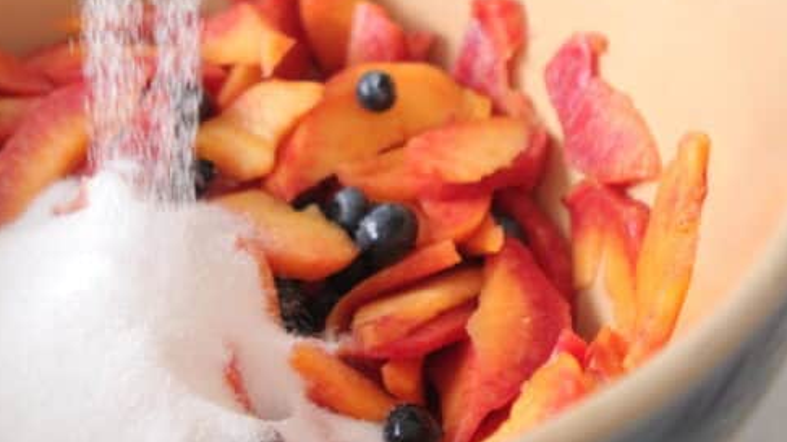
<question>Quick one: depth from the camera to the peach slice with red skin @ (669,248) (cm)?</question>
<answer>approx. 59.5 cm</answer>
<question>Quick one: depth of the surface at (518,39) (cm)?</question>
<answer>approx. 67.4 cm</answer>
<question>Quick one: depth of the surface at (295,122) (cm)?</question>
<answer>approx. 66.4 cm</answer>
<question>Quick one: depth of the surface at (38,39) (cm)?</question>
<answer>approx. 70.7 cm</answer>
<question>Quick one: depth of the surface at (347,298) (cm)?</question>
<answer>approx. 63.8 cm</answer>
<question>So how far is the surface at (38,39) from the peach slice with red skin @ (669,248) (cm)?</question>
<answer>approx. 19.4 cm</answer>
